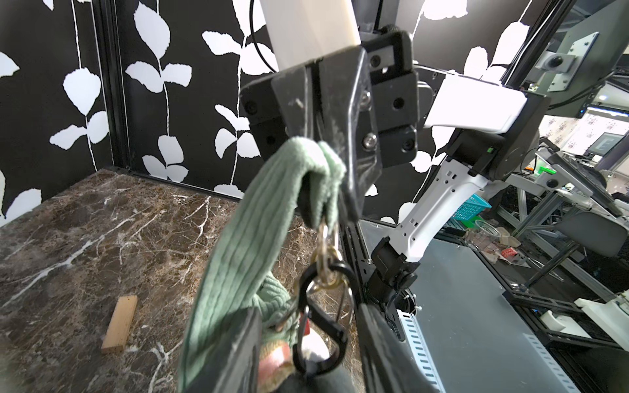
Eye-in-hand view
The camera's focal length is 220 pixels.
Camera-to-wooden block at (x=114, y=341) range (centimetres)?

31.6cm

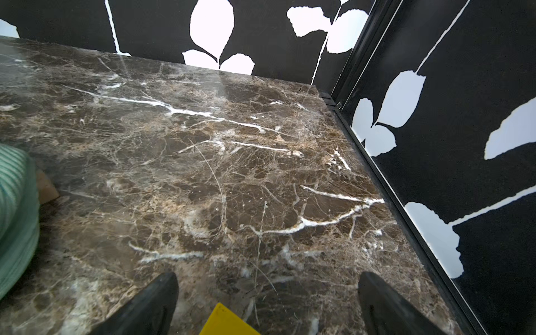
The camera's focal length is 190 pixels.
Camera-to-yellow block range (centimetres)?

12.5cm

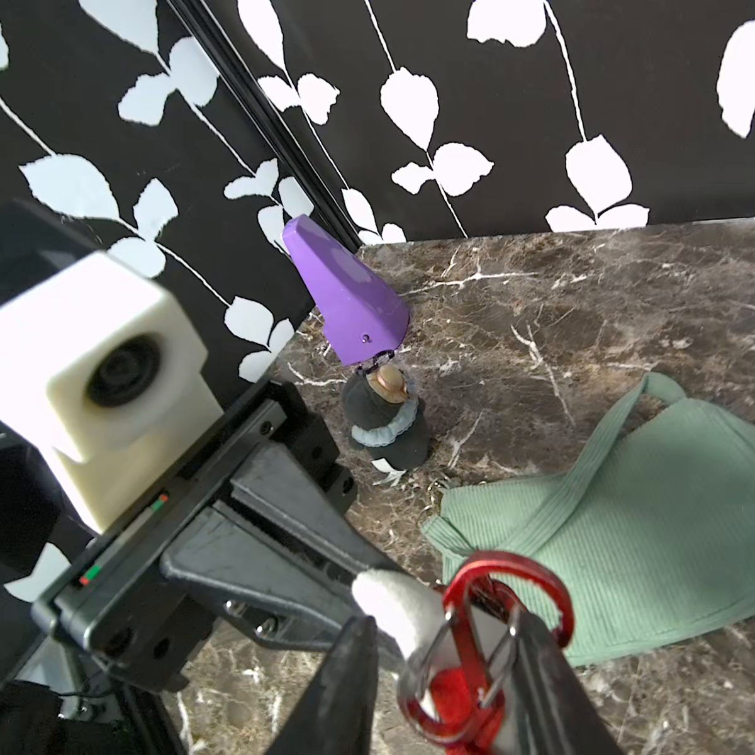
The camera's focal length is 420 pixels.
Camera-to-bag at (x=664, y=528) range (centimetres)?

29.7cm

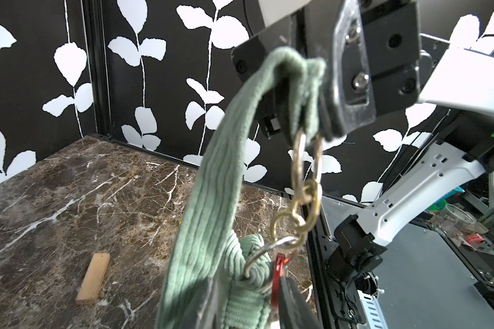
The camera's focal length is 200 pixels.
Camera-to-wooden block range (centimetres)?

31.7cm

